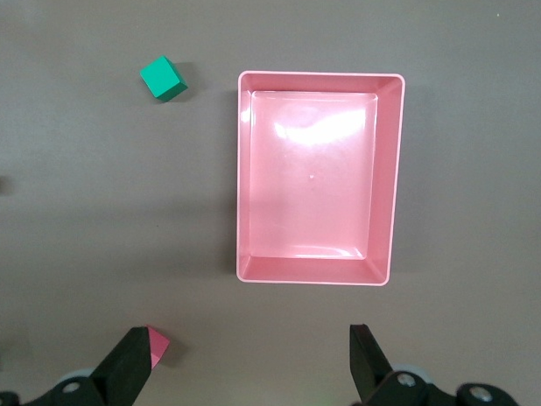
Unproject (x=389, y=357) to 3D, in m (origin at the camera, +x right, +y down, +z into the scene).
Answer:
(0.234, 0.306, 0.660)

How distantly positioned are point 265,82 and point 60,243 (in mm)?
491

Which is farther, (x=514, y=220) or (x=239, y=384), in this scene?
(x=239, y=384)

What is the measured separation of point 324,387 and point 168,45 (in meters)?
0.710

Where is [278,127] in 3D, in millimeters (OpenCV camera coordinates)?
(15, -133, 596)

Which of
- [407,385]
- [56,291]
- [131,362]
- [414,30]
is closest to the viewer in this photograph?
[407,385]

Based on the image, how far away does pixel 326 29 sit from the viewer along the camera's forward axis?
566mm

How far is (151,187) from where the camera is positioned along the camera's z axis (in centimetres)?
62.3

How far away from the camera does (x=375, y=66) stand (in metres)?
0.573

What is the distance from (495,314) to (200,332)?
0.573m

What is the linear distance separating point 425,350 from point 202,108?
2.048 feet

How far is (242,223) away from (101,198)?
0.925 feet

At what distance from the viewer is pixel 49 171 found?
62.5 centimetres

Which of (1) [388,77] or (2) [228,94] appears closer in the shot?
(1) [388,77]

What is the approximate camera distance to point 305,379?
675 mm

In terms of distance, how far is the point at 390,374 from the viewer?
0.109 meters

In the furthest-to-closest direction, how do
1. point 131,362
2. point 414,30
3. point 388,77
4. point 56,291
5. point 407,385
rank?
point 56,291 → point 414,30 → point 388,77 → point 131,362 → point 407,385

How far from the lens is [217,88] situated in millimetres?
589

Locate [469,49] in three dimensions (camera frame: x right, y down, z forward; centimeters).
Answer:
(33.3, -25.7, 56.2)

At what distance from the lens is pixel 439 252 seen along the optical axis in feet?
2.035

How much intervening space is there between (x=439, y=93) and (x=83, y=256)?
2.347ft

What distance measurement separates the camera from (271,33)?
0.571m

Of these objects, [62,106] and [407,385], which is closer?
[407,385]
